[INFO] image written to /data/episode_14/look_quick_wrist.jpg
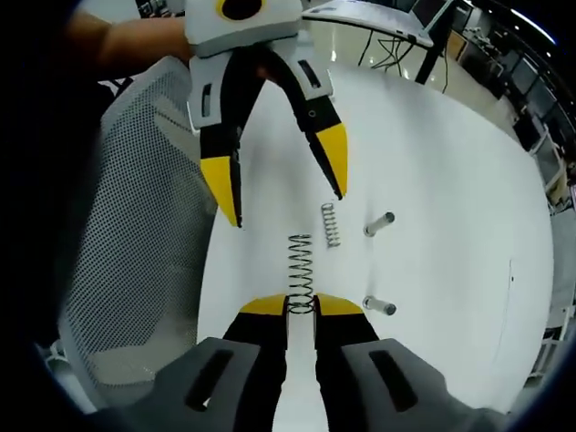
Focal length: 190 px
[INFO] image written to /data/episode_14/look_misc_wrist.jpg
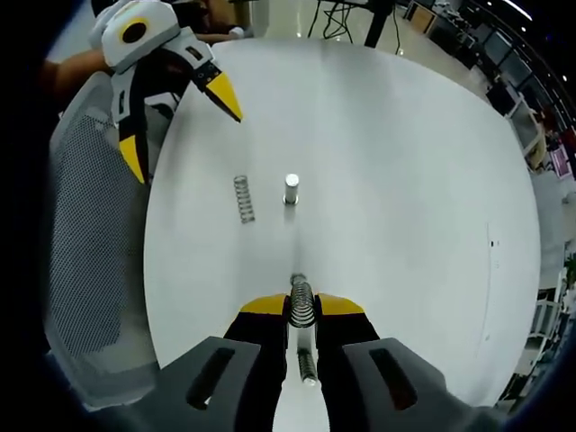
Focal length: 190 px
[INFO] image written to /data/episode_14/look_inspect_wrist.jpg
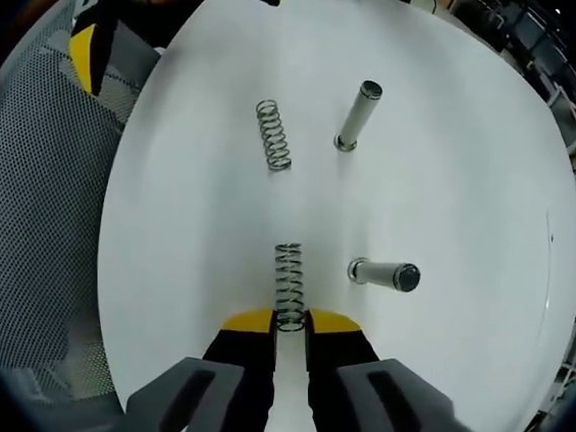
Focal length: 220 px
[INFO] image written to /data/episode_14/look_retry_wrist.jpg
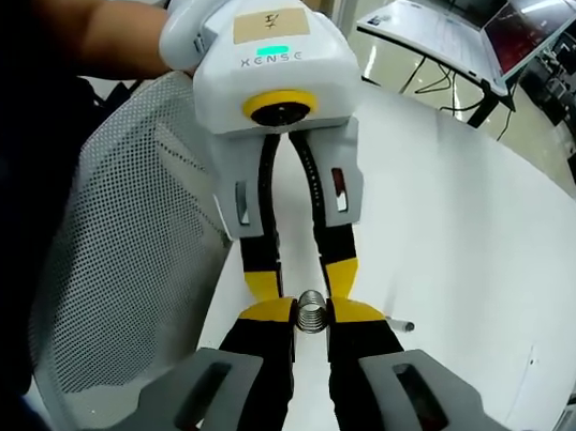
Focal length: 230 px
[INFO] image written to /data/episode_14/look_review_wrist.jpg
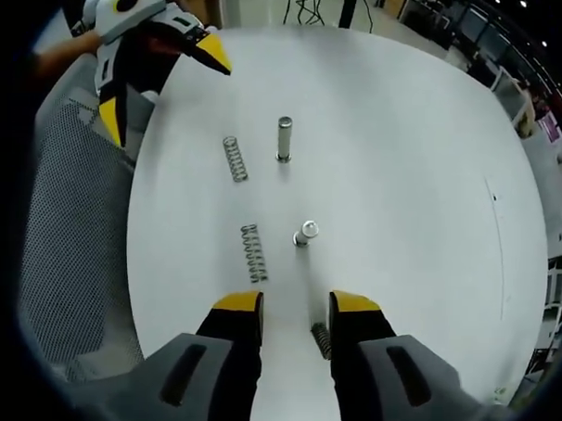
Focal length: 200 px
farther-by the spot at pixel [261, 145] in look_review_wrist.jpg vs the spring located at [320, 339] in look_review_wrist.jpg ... 7 cm
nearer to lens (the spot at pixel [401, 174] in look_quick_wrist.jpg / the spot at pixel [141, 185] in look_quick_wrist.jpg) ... the spot at pixel [141, 185] in look_quick_wrist.jpg
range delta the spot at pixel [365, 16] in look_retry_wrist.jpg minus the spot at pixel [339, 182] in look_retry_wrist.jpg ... 13 cm
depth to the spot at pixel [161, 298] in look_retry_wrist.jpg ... 21 cm
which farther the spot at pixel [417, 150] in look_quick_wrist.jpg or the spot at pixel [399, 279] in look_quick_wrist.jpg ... the spot at pixel [417, 150] in look_quick_wrist.jpg
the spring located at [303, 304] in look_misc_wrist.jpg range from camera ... 11 cm
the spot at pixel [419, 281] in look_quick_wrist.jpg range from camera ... 20 cm
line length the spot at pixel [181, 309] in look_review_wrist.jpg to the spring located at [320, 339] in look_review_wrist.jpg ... 14 cm
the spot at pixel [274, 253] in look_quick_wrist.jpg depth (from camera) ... 22 cm
